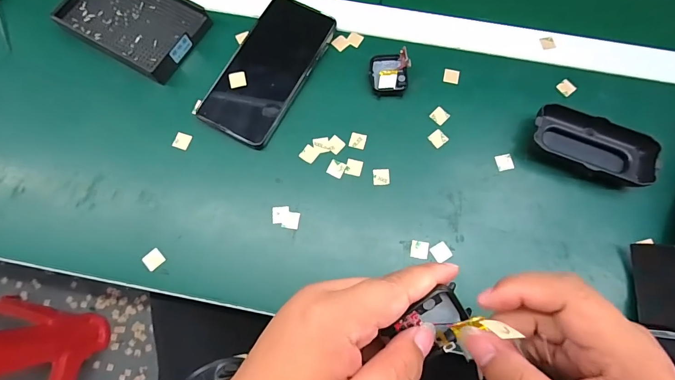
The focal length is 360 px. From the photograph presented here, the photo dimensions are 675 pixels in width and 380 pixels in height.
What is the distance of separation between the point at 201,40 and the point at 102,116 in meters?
0.13

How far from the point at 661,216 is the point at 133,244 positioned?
1.618ft

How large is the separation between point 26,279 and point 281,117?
1.12 m

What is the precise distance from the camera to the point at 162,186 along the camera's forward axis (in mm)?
360

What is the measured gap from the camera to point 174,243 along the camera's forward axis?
34.3 centimetres

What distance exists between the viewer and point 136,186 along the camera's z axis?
360 mm

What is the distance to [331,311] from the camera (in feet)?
0.57

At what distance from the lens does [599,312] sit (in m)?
0.16

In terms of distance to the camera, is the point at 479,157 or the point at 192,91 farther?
the point at 192,91

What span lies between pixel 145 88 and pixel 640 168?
494mm

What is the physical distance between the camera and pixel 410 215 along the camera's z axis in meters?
0.34

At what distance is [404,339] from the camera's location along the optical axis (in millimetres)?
190

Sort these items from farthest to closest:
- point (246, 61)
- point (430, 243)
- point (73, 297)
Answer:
1. point (73, 297)
2. point (246, 61)
3. point (430, 243)

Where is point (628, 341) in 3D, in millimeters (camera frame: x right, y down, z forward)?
(128, 66, 155)

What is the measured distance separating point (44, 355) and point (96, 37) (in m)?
0.82

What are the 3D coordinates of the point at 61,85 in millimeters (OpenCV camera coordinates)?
(-284, -109, 381)

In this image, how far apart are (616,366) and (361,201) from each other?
22.5cm

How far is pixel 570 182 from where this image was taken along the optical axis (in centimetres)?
34.7

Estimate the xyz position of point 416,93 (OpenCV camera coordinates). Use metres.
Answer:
(0.082, -0.100, 0.367)

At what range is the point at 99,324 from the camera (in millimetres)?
1016

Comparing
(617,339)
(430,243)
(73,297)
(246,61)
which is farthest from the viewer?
(73,297)

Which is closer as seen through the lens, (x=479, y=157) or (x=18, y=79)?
(x=479, y=157)

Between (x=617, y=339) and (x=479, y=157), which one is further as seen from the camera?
(x=479, y=157)
